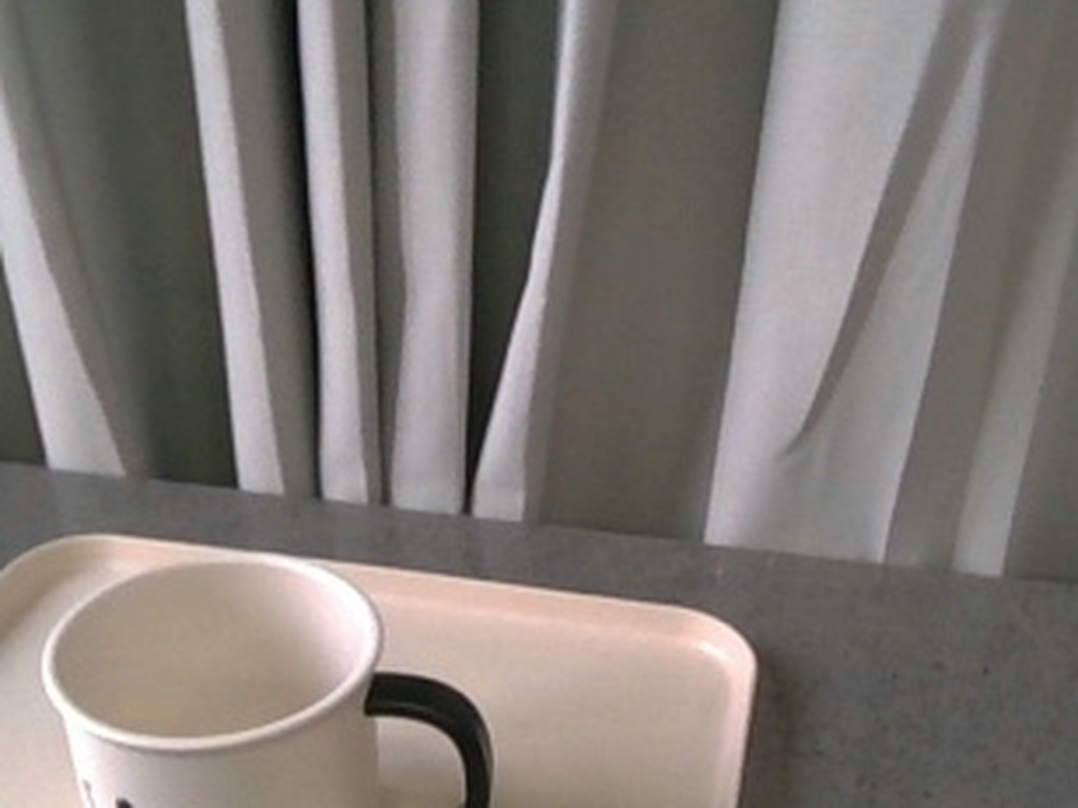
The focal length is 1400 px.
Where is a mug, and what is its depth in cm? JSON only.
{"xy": [215, 687], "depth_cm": 45.0}
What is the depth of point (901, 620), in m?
0.573
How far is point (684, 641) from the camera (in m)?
0.552
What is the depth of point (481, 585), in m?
0.567
